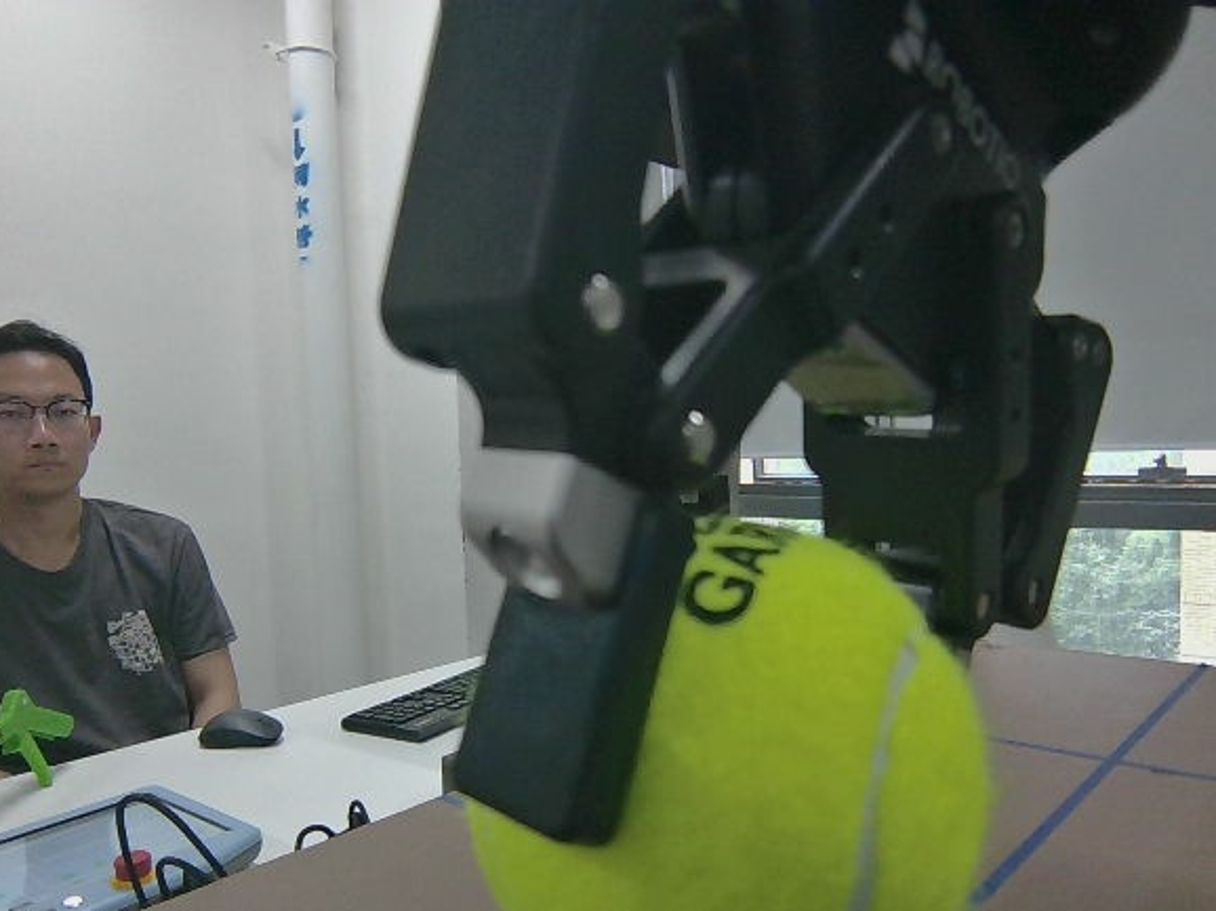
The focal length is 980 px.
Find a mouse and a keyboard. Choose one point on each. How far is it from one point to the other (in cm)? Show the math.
Mouse: pixel (242, 726), depth ≈ 126.0 cm
Keyboard: pixel (415, 716), depth ≈ 130.7 cm
Offset in the image plane ≈ 21.4 cm
Depth offset = 130.7 − 126.0 = 4.7 cm
Total distance = √(offset in the image plane² + depth offset²) = √(21.4² + 4.7²) = 21.9 cm
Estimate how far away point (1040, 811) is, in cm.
72.0
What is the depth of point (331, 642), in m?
2.561
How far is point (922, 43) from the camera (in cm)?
13.2
